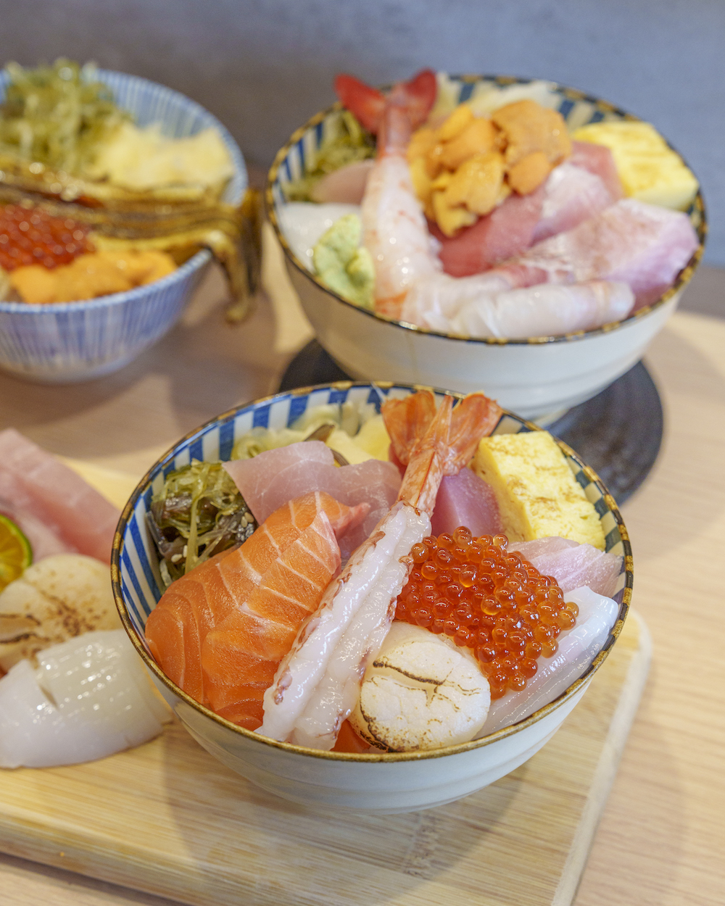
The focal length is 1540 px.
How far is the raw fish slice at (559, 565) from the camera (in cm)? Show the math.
Edge pixels: (507, 550), (618, 577)
True size ≈ 2.9 cm
Size in the image = √((618 - 507)² + (577 - 550)²) = 114 px
Distance = focal length × true size / size in the image = 1540 × 2.9 / 114 = 39.2 cm
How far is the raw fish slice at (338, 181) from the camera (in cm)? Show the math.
Edge pixels: (311, 199), (374, 160)
True size ≈ 2.5 cm
Size in the image = √((374 - 311)² + (199 - 160)²) = 74 px
Distance = focal length × true size / size in the image = 1540 × 2.5 / 74 = 52.0 cm
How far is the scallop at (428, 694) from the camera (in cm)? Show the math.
Edge pixels: (365, 672), (484, 722)
True size ≈ 3.0 cm
Size in the image = √((484 - 365)² + (722 - 672)²) = 129 px
Distance = focal length × true size / size in the image = 1540 × 3.0 / 129 = 35.8 cm
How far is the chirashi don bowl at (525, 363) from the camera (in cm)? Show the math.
Edge pixels: (281, 250), (703, 250)
True size ≈ 12.5 cm
Size in the image = 703 - 281 = 422 px
Distance = focal length × true size / size in the image = 1540 × 12.5 / 422 = 45.6 cm
